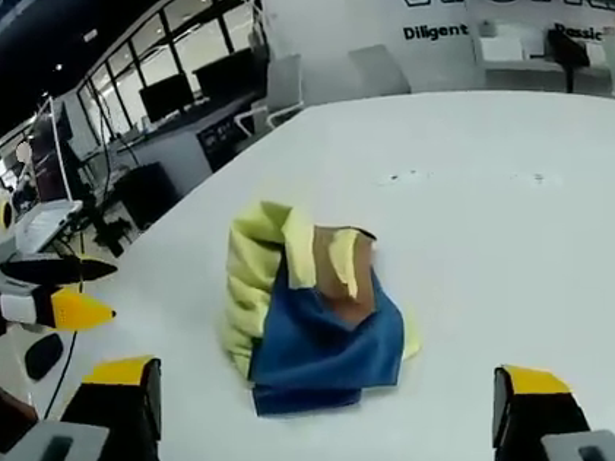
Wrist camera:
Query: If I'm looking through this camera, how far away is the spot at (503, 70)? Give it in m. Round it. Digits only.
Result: 1.59
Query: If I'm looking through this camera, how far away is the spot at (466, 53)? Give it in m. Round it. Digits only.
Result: 1.91
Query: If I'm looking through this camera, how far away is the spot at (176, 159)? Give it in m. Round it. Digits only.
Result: 2.19
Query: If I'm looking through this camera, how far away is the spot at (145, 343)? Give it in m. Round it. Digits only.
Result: 0.32
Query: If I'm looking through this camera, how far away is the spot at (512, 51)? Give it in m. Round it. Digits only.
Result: 1.33
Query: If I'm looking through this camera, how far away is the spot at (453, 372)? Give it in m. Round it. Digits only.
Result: 0.20
